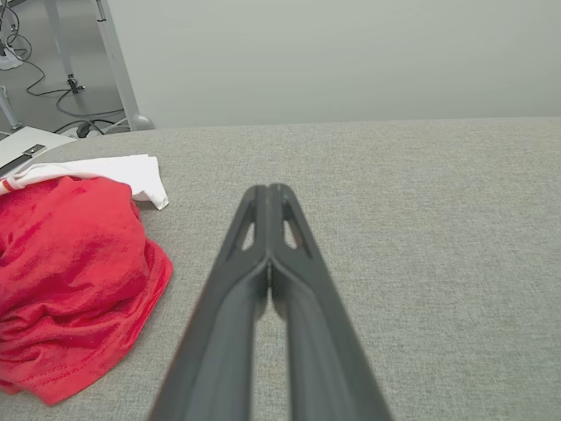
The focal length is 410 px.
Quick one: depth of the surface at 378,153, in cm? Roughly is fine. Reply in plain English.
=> The surface at 378,153 is at a depth of 38 cm.
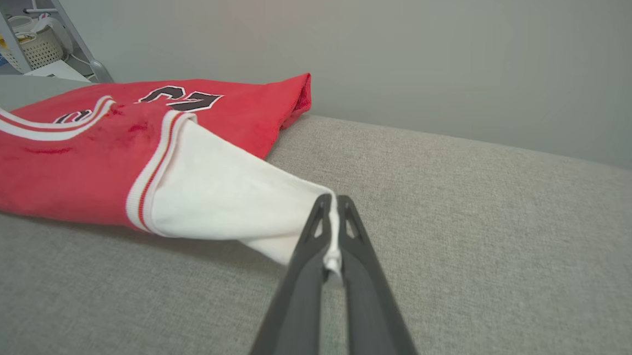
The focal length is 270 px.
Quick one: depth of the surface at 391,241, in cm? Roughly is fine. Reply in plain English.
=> The surface at 391,241 is at a depth of 18 cm.
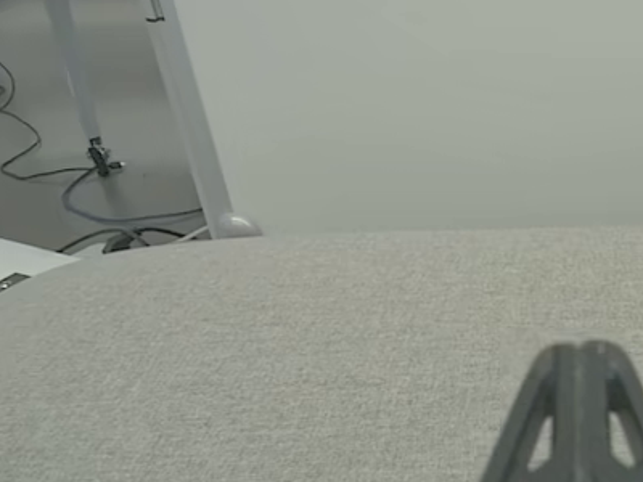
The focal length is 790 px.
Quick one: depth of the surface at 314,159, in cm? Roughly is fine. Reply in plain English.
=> The surface at 314,159 is at a depth of 68 cm.
